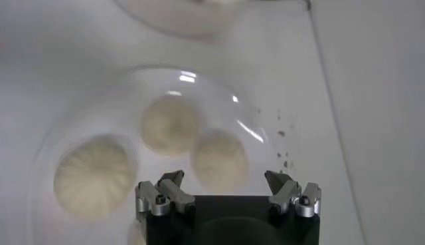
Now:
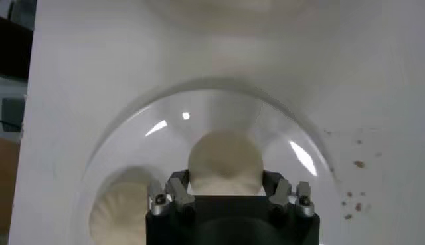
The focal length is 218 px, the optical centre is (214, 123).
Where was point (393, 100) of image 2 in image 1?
[298, 90]
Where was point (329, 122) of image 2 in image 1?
[259, 101]
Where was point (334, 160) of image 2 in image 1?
[264, 129]
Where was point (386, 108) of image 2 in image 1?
[294, 94]
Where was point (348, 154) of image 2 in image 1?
[274, 126]
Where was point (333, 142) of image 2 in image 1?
[263, 116]
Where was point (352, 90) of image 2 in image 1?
[272, 80]
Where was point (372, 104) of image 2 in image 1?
[285, 91]
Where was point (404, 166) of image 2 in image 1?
[309, 135]
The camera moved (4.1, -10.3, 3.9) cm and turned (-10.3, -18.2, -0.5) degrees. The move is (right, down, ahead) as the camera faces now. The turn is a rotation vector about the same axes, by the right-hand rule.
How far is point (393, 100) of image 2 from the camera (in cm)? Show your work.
Same point in image 1: (298, 90)
Lens distortion: small
With the camera's turn undone = (298, 90) rotated by (10.3, 18.2, 0.5) degrees = (401, 37)
Disparity in y = 37 − 100 = -63 px
Pixels from centre = 37 − 123 = -86 px
Depth = (focal length × move down − pixels from centre × move ahead) / disparity = (218 × (-10.3) − (-86) × 3.9) / (-63) = (-2245.4 − (-335.4)) / (-63) = -1910 / (-63) = 30.3 cm
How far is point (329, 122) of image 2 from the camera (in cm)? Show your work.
Same point in image 1: (259, 101)
Lens distortion: small
With the camera's turn undone = (259, 101) rotated by (10.3, 18.2, 0.5) degrees = (343, 55)
Disparity in y = 55 − 122 = -67 px
Pixels from centre = 55 − 123 = -68 px
Depth = (focal length × move down − pixels from centre × move ahead) / disparity = (218 × (-10.3) − (-68) × 3.9) / (-67) = (-2245.4 − (-265.2)) / (-67) = -1980.2 / (-67) = 29.6 cm
